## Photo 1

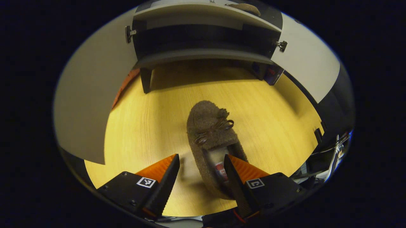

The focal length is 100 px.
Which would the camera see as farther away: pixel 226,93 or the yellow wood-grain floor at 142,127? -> pixel 226,93
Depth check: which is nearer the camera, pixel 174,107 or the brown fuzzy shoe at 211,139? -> the brown fuzzy shoe at 211,139
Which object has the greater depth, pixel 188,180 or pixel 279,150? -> pixel 279,150
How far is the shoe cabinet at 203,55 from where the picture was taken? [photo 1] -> ~20.7 centimeters
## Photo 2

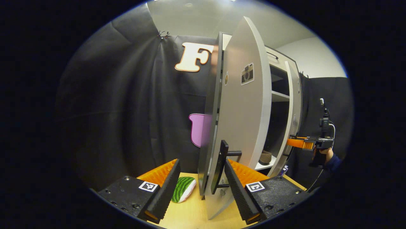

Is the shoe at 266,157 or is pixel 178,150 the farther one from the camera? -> pixel 178,150
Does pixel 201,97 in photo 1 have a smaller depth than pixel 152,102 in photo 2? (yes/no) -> yes
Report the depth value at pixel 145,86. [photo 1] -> ~26.5 centimeters
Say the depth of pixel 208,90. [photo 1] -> ~30.8 centimeters
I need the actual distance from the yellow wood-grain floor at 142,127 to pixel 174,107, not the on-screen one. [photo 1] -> ~10.3 centimeters
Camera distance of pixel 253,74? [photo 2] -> ~12.7 centimeters
